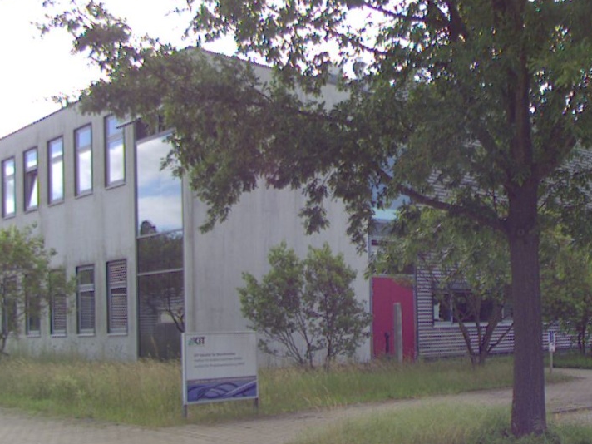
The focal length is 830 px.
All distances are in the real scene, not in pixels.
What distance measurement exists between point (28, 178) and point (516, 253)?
22.9 metres

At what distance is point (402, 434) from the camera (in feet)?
26.7

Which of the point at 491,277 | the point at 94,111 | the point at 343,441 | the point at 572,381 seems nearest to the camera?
the point at 94,111

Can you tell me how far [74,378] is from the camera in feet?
50.1

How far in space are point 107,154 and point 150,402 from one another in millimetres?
12640

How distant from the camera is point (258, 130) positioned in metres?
8.78

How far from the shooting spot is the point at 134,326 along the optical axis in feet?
72.8

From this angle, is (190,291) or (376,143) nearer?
(376,143)

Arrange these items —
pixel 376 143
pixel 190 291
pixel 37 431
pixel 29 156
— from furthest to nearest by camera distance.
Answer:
pixel 29 156 > pixel 190 291 > pixel 37 431 > pixel 376 143

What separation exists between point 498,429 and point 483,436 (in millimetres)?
640

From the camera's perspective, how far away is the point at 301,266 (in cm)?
1829

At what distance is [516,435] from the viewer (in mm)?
8202

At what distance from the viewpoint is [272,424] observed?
10.6m

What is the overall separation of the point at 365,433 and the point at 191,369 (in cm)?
384

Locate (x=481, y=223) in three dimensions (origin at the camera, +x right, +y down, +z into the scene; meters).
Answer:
(2.00, 0.02, 8.86)

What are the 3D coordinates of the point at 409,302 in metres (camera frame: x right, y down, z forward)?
(3.48, 2.35, 24.99)

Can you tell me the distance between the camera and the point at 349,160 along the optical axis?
825 centimetres

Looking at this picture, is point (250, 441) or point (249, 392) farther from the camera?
point (249, 392)

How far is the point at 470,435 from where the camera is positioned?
8.07 meters

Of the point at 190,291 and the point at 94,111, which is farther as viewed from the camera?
the point at 190,291

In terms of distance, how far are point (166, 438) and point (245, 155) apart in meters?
3.43

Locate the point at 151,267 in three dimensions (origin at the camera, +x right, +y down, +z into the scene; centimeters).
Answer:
(-451, 139, 2610)

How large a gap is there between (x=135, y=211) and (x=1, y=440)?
12.5 meters
